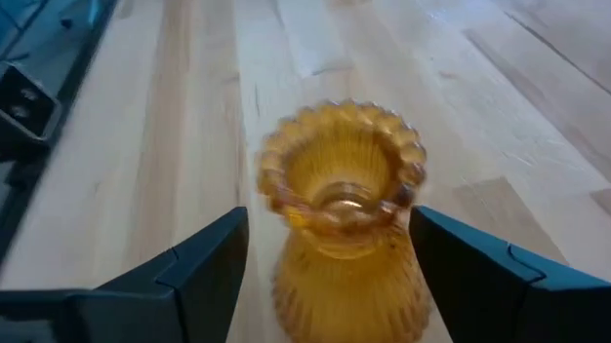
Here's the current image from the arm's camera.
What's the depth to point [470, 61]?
Its depth is about 23 cm.
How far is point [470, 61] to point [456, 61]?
I get 1 cm.
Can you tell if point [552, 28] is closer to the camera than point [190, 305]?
No.
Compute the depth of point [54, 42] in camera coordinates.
It's about 36 cm away.
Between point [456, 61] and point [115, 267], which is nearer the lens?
Should be point [115, 267].
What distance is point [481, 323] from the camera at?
It's about 7 cm away.
